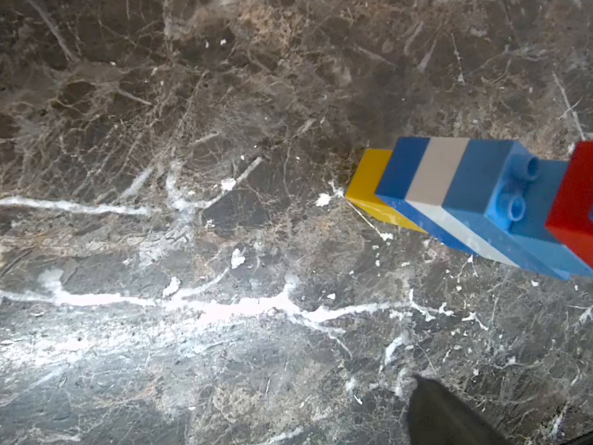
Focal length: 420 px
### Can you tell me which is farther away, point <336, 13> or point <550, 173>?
Point <336, 13>

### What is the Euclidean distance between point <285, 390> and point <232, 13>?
Approximately 20.6 cm

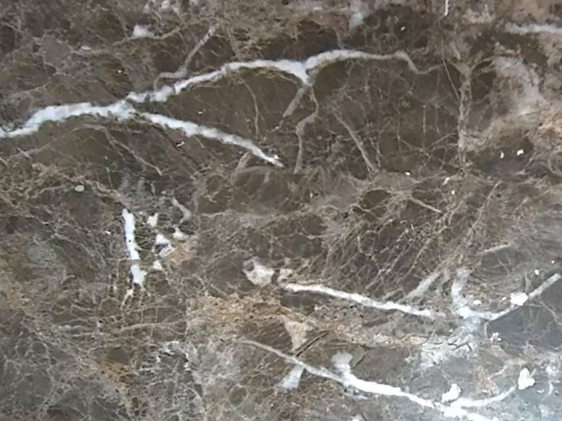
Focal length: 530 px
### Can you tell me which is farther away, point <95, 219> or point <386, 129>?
Point <95, 219>

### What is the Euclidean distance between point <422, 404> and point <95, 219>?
Approximately 20.1 cm

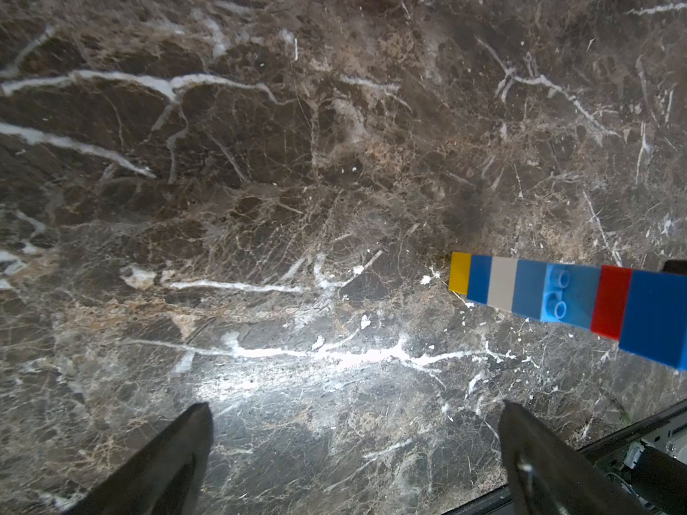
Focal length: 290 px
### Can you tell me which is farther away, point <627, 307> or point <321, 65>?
Point <321, 65>

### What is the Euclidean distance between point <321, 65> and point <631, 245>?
Approximately 42.5 cm

